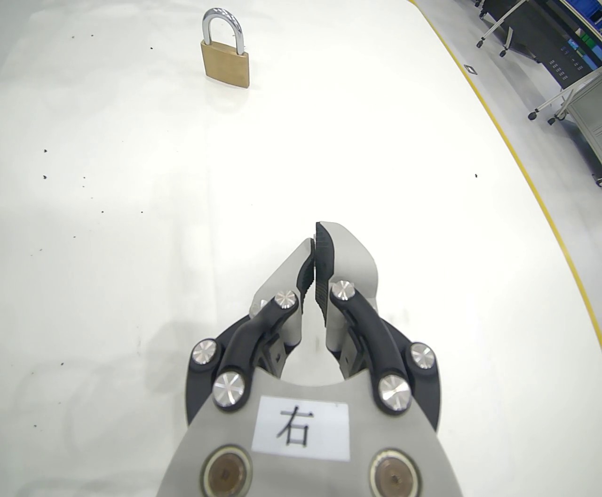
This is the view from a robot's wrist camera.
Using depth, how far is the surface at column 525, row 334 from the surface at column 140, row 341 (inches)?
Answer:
12.2
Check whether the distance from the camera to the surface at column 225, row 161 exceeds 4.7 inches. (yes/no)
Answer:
Yes
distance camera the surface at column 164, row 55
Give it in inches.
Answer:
8.8
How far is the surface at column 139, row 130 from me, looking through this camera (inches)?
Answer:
7.3
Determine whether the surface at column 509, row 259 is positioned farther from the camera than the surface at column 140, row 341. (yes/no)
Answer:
Yes
